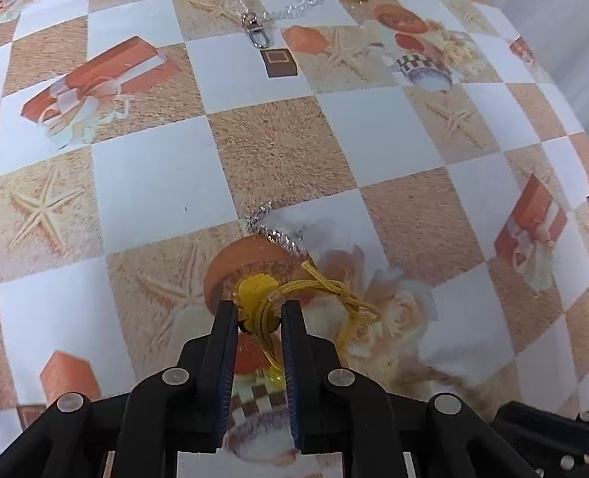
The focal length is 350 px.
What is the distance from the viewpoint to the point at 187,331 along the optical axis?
143mm

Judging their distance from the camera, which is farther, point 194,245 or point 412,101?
point 412,101

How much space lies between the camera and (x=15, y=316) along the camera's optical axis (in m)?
0.12

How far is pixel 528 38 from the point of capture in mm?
435

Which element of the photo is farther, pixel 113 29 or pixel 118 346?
pixel 113 29

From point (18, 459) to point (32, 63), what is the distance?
24.1cm

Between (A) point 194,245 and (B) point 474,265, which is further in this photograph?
(B) point 474,265

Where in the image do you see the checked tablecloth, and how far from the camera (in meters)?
[144,187], 0.158 meters

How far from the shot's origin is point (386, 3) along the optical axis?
0.25m

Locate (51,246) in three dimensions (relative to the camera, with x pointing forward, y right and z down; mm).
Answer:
(139, -118, 5)

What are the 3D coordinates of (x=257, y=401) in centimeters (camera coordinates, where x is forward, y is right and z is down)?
(14.1, -1.5, 7.2)

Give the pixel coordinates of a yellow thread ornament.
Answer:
(256, 290)

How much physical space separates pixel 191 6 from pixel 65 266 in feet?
0.65

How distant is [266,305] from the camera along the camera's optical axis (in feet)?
0.42

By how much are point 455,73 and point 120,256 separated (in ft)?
0.89

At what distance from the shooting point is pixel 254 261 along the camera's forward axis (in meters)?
0.16

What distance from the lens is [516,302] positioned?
0.607ft

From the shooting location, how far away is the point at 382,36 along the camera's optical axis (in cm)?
22.9

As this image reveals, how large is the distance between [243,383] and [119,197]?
107 millimetres
